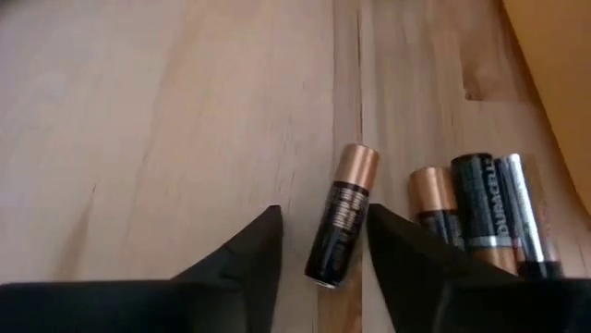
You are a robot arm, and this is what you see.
Between the surface at 177,150 and the surface at 253,24, the distance is 59 millimetres.
The depth of the surface at 253,24 is 121 millimetres.
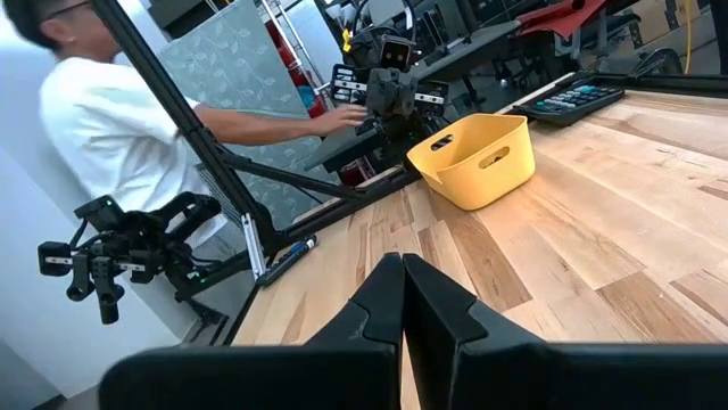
Between the surface at 563,19 and the surface at 223,272, the distance is 2195 millimetres.
The depth of the surface at 165,38 is 3241 millimetres.
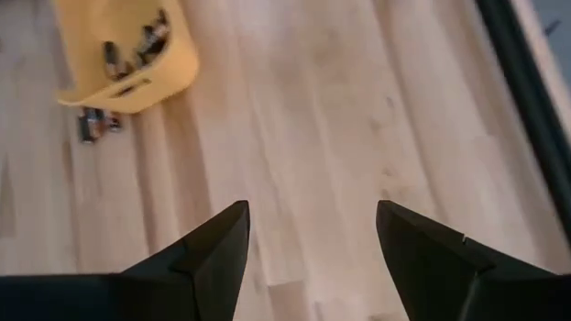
Between the surface at 414,280 and the surface at 174,239, the distance is 302 millimetres.
The depth of the surface at 243,252 is 93 millimetres.
